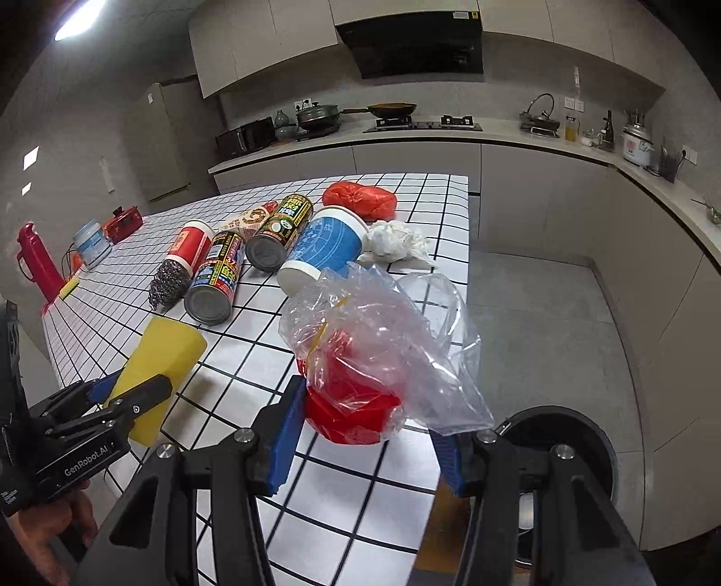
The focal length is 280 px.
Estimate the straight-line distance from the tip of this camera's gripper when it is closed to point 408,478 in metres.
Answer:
0.07

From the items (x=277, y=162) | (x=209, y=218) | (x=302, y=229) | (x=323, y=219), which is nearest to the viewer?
(x=323, y=219)

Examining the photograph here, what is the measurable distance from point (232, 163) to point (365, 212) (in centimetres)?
204.8

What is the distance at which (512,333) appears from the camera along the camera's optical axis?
47.76 inches

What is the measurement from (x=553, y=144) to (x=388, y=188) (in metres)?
1.37

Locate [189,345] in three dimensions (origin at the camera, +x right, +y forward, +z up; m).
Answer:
(-0.126, 0.171, -0.025)

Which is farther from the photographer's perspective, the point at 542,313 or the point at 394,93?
the point at 394,93

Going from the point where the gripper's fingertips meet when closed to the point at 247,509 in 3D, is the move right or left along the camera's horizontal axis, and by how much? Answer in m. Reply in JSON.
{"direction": "left", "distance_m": 0.028}

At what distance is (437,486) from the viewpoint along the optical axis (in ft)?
0.44

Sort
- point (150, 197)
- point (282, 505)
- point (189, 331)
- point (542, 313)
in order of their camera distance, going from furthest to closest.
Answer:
point (150, 197) > point (542, 313) > point (189, 331) > point (282, 505)

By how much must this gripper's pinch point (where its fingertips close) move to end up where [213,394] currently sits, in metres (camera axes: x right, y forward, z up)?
(-0.126, 0.070, -0.033)

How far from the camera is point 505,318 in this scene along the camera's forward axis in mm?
1290

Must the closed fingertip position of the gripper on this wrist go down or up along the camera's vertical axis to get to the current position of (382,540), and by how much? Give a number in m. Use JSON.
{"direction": "down", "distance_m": 0.089}

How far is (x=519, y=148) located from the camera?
114.6 centimetres

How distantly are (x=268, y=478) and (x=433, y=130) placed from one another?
5.462 ft

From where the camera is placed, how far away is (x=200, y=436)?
6.73 inches

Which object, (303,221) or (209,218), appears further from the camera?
(209,218)

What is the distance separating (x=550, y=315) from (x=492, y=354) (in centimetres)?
45.7

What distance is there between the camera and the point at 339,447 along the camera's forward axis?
0.16m

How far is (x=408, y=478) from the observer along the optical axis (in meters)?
0.14

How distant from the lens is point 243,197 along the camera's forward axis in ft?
2.03

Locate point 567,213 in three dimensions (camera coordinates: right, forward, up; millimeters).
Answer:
(1247, 1275, 595)

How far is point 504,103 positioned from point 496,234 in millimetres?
1004

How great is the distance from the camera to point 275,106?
72.41 inches

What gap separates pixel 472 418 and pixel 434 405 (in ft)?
0.04

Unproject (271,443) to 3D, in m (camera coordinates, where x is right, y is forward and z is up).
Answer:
(-0.028, 0.074, -0.040)

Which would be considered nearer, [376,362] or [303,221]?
[376,362]
